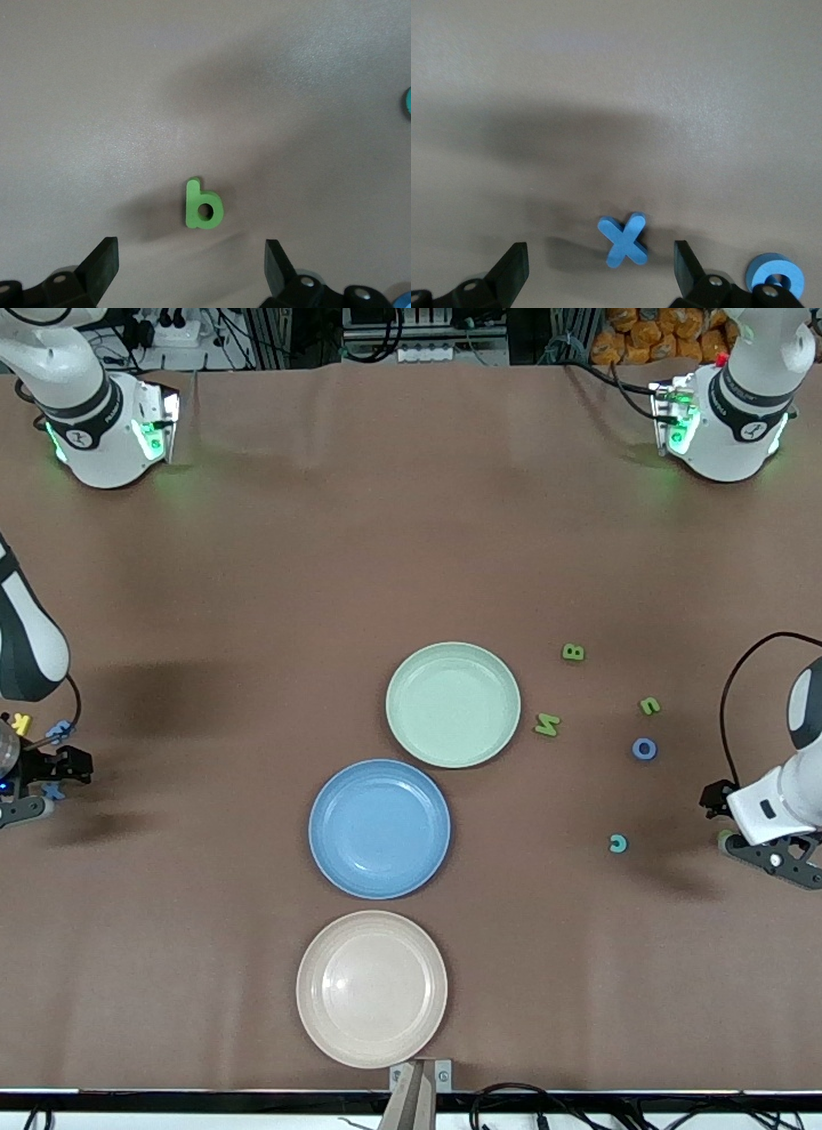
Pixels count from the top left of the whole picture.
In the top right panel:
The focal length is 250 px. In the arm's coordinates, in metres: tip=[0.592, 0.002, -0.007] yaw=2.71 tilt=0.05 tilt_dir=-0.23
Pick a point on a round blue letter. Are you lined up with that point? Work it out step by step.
Round blue letter: pixel (774, 278)
Where the gripper would land: (601, 245)
Error right in the picture ≈ 0.113 m
Error up in the picture ≈ -0.021 m
Picture right, in the arm's axes = (cos(yaw), sin(yaw)) = (cos(2.71), sin(2.71)) = (-0.908, 0.418)
Picture up, in the arm's axes = (-sin(yaw), cos(yaw)) = (-0.418, -0.908)
Move = error right × picture right + error up × picture up = 0.113 × (-0.908, 0.418) + (-0.021) × (-0.418, -0.908) = (-0.094, 0.066) m
Goal = tip + move = (0.592, 0.002) + (-0.094, 0.066) = (0.498, 0.068) m
Length of the move = √((-0.094)² + 0.066²) = 0.115 m
Lined up (within 0.02 m)? 0.115 ≥ 0.02, so no
